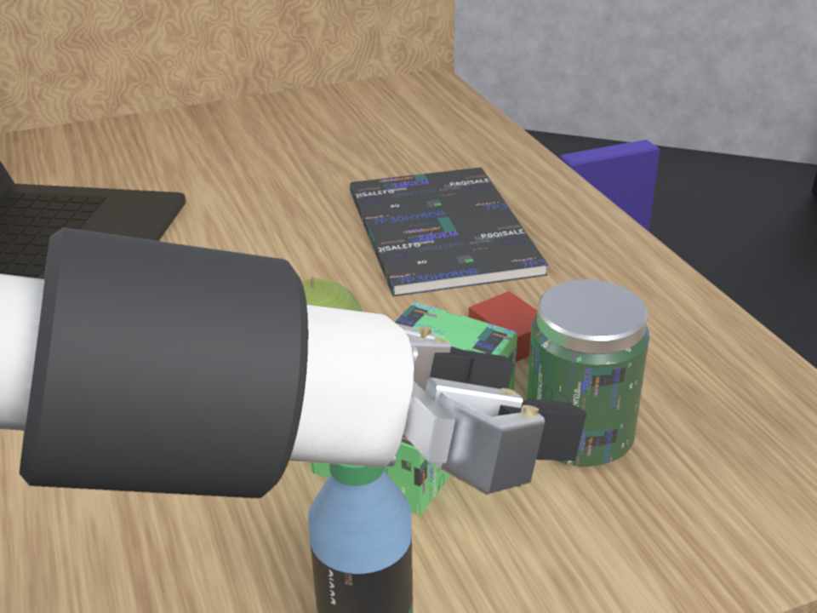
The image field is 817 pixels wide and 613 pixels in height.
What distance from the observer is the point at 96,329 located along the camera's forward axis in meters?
0.242

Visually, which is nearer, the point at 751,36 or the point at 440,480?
the point at 440,480

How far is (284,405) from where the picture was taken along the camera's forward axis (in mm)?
258

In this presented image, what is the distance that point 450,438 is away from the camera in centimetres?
26.6

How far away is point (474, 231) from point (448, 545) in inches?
16.64

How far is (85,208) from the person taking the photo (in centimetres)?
108.1

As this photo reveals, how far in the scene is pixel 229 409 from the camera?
253 millimetres

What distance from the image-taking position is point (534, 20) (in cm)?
314.7

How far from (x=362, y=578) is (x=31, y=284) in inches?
12.97

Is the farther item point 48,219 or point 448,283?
point 48,219

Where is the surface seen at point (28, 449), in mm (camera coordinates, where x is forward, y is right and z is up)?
(245, -94, -35)

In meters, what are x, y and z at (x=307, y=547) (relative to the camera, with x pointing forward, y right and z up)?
(0.683, -0.069, -0.166)

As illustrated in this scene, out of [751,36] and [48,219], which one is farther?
[751,36]

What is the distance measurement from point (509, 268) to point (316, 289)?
0.229 metres

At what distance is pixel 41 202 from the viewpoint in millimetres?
1095

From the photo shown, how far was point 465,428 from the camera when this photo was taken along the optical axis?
0.866 feet

